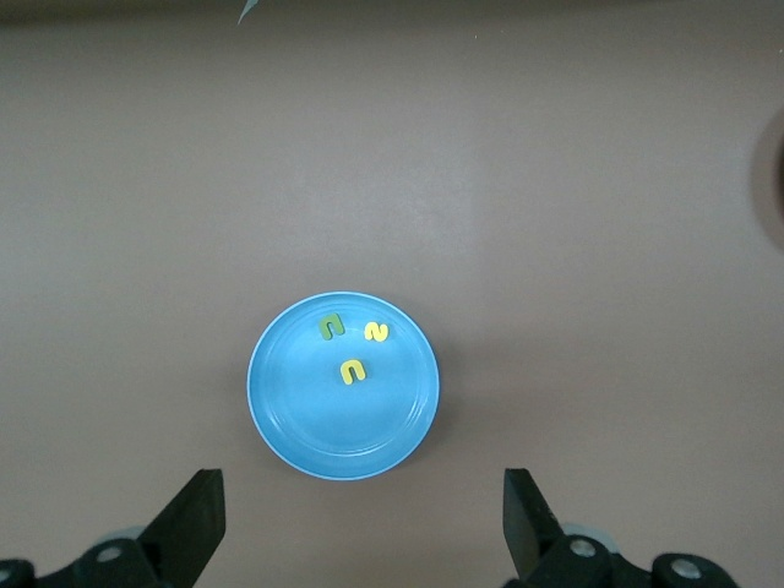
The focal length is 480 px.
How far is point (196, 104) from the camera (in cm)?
49.7
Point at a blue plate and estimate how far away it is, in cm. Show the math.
Position in the image: (344, 395)
Endpoints: (248, 385), (437, 385)
Size in pixels = 437 - 248 = 189 px
Physical size ≈ 19.7 cm
Depth = focal length · physical size / size in pixels = 480 · 19.7 / 189 = 50.0 cm
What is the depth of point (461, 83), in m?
0.501
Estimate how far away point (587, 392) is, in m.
0.520
